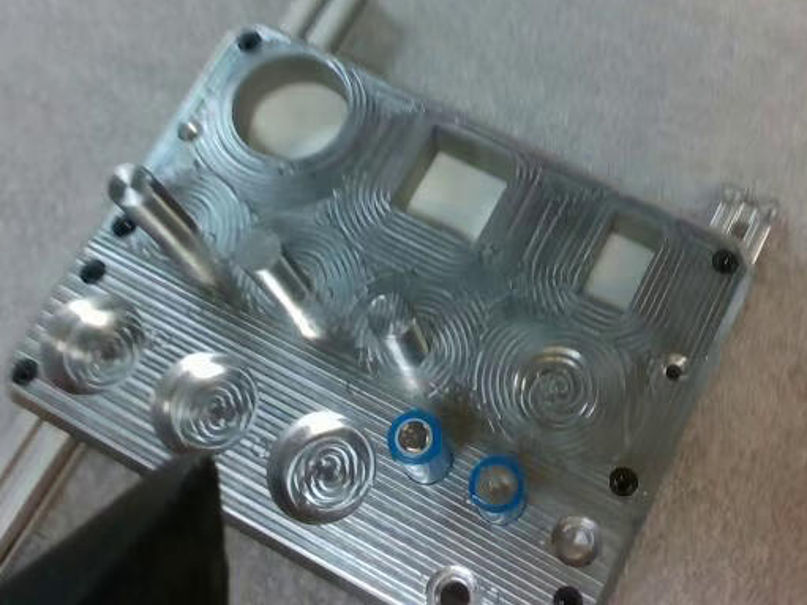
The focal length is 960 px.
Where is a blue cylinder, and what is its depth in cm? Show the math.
Location: (416, 439)
Edge pixels: (394, 457), (443, 437)
Size in pixels = √((443 - 394)² + (457 - 437)²) = 53 px
True size ≈ 1.7 cm
Depth = focal length × true size / size in pixels = 960 × 1.7 / 53 = 30.8 cm
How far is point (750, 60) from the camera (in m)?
0.465
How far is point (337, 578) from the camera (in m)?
0.344
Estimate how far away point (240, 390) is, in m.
0.365
